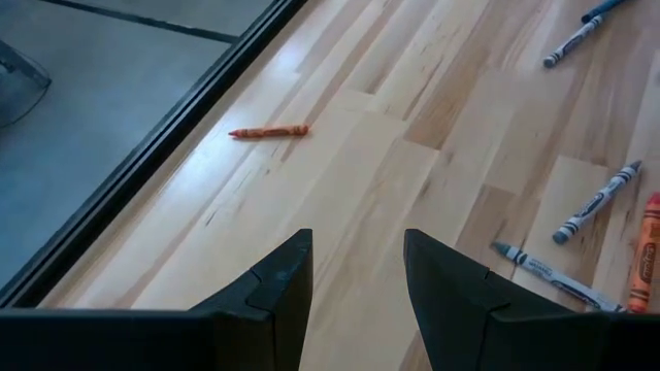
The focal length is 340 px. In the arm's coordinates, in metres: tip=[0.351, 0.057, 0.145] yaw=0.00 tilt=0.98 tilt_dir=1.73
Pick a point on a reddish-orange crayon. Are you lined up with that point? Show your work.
Reddish-orange crayon: at (640, 289)
Spot straight below the gripper: (398, 338)
Gap right in the picture ≈ 0.153 m
Gap up in the picture ≈ 0.021 m
Picture right, in the arm's axes = (cos(yaw), sin(yaw)) = (cos(0.00), sin(0.00)) = (1.000, 0.000)
Picture up, in the arm's axes = (-sin(yaw), cos(yaw)) = (0.000, 1.000)
Move = gap right × picture right + gap up × picture up = 0.153 × (1.000, 0.000) + 0.021 × (0.000, 1.000) = (0.153, 0.021) m
New position = tip + move = (0.351, 0.057) + (0.153, 0.021) = (0.504, 0.078) m
Distance to move = √(0.153² + 0.021²) = 0.154 m
Lined up (within 0.02 m)? 0.154 ≥ 0.02, so no
